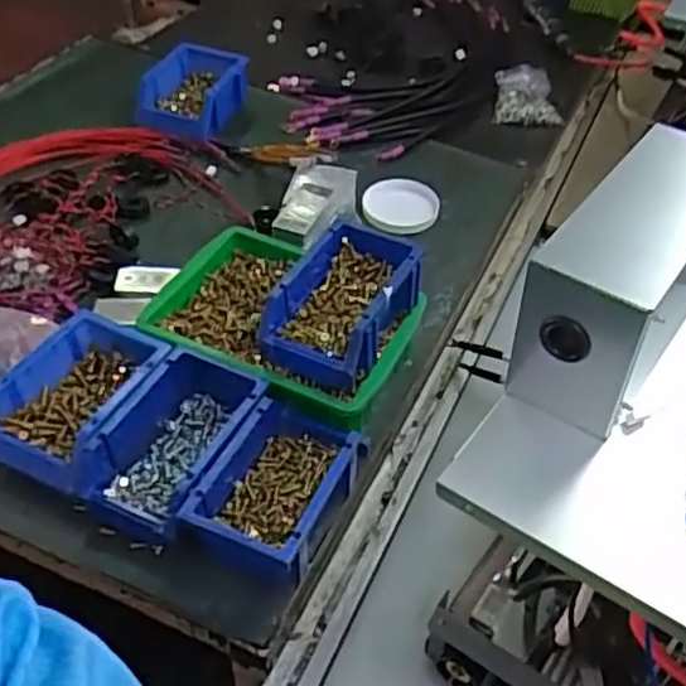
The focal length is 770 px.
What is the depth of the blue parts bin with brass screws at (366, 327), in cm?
76.8
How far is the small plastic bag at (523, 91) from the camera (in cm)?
129.6
